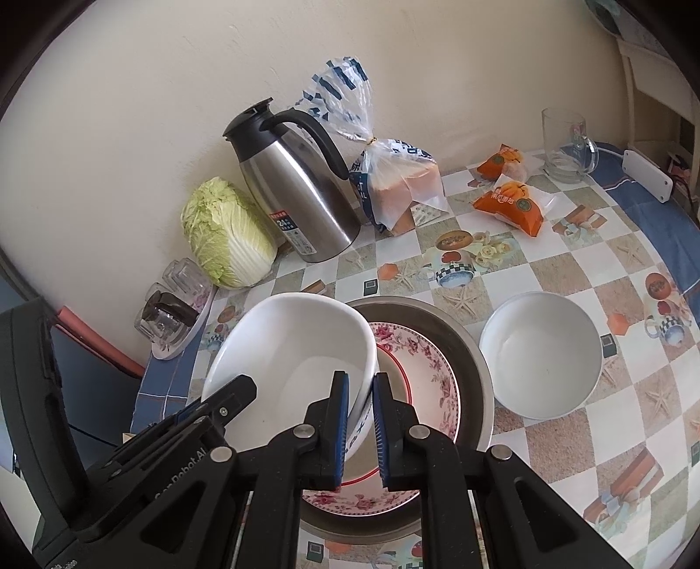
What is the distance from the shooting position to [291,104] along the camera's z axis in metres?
0.351

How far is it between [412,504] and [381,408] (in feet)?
0.399

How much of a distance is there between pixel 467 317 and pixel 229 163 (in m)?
0.496

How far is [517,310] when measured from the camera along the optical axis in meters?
0.211

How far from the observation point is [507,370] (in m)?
0.211

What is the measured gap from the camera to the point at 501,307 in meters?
0.210

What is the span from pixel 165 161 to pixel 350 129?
1.359ft

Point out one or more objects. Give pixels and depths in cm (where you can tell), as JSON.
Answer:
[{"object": "glass mug", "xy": [567, 144]}, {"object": "floral plate", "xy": [429, 372], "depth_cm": 22.4}]

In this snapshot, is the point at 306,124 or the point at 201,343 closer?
the point at 306,124

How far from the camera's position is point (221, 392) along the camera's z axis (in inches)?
5.36

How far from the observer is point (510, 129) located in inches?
14.25

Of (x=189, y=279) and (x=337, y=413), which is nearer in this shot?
(x=337, y=413)

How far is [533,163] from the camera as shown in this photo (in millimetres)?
330

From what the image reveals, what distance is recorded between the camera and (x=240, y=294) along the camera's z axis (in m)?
0.505

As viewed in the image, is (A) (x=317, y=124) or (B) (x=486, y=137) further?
(B) (x=486, y=137)

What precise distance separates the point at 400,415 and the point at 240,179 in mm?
520

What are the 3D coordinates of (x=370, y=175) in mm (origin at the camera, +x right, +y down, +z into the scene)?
(21, -178, 327)

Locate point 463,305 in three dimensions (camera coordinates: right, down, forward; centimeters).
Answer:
(12.4, -0.4, 29.1)
